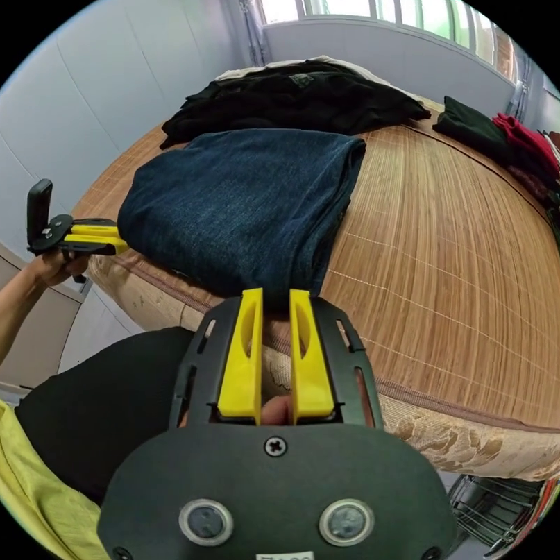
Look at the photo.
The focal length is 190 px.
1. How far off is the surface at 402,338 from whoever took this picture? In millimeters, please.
249 mm
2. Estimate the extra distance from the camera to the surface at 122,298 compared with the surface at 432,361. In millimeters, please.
187 mm
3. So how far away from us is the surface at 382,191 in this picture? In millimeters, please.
393 mm
